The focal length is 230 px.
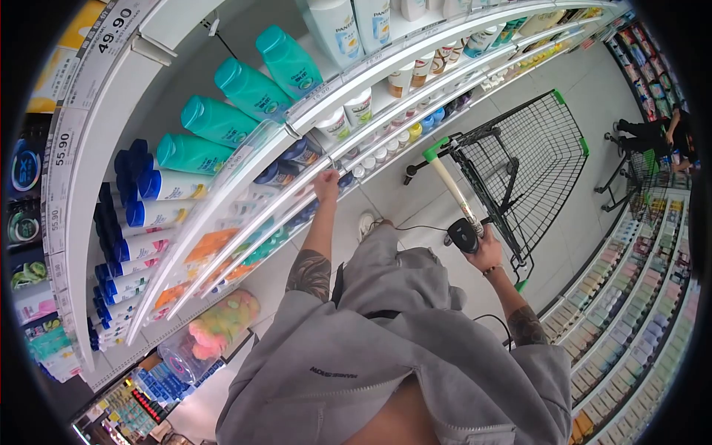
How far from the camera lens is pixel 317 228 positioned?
1.645ft

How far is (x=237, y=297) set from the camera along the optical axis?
4.927ft

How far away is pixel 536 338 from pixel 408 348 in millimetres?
292

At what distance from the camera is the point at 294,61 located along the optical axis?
0.212 meters

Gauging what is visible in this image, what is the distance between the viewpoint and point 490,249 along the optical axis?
519 millimetres

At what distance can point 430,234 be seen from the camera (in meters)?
1.388

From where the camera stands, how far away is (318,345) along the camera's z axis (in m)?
0.274

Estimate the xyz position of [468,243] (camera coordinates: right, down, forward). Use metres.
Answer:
(0.280, 0.044, 0.530)

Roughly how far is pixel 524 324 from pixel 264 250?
4.227 feet

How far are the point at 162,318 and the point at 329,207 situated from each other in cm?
103.0

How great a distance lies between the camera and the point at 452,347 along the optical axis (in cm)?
29.9

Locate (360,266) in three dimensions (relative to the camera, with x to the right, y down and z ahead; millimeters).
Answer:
(9, 109, 622)

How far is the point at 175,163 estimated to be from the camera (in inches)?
8.56

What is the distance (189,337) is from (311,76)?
161.2cm

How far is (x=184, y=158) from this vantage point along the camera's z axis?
0.225 m

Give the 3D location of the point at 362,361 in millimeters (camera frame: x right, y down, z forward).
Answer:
(7, 179, 266)

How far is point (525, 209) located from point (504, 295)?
63.5 cm
